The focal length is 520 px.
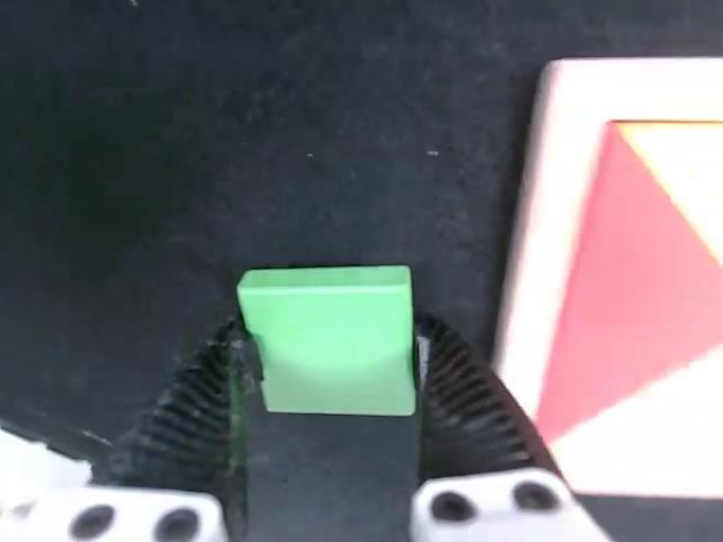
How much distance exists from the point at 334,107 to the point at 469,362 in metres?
0.06

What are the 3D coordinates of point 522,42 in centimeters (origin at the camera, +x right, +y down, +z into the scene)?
(3.2, -4.6, 10.5)

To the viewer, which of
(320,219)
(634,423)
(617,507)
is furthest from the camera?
(617,507)

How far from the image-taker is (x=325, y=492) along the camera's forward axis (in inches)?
7.02

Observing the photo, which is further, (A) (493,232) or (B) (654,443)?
(B) (654,443)

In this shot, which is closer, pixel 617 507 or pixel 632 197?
pixel 632 197

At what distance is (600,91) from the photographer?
0.345 ft

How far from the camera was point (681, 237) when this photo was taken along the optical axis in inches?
4.77

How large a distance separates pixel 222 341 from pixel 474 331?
2.66 inches

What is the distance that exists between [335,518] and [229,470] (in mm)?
116

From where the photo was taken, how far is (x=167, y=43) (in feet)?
0.35

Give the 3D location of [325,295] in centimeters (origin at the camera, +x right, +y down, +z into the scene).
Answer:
(-0.8, 0.6, 12.0)

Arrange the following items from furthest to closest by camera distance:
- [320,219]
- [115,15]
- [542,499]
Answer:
[320,219] → [115,15] → [542,499]

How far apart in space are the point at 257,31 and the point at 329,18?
0.049 feet

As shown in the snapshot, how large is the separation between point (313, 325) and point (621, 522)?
0.459 ft

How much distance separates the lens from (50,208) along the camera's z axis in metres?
0.13

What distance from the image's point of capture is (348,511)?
0.603ft

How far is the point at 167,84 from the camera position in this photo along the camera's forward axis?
0.365ft

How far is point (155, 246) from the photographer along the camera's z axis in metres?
0.13

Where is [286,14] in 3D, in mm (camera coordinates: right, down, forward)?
(-15, -52, 103)

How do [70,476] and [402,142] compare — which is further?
[70,476]

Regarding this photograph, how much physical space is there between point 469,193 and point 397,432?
80 mm

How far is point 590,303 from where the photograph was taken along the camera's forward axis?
0.13 metres
